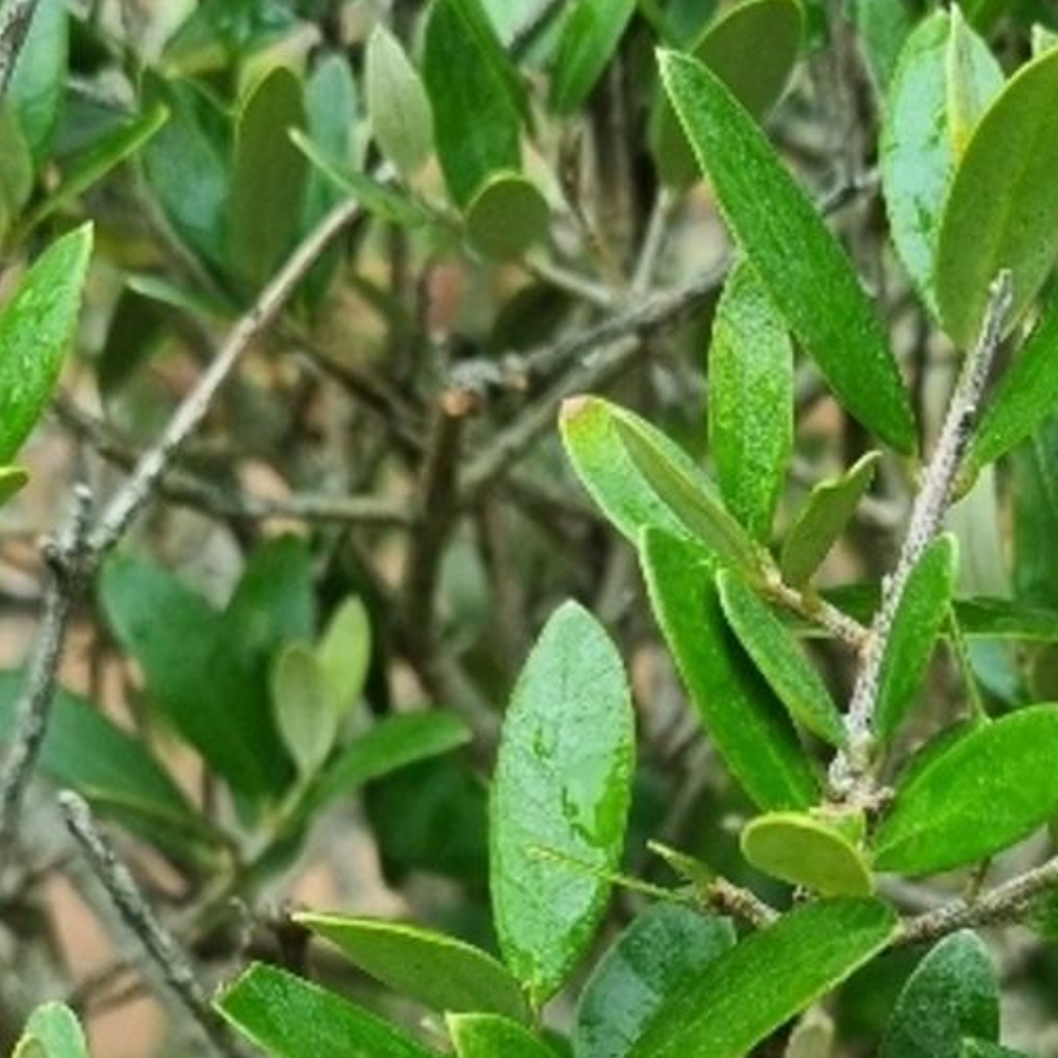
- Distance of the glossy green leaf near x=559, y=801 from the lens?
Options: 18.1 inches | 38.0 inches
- 18.1 inches
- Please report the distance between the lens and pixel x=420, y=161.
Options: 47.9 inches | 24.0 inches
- 24.0 inches
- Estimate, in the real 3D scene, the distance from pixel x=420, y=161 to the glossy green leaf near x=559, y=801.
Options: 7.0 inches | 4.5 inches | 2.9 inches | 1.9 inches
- 7.0 inches
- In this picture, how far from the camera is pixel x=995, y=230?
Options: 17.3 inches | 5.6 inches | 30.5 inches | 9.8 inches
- 17.3 inches
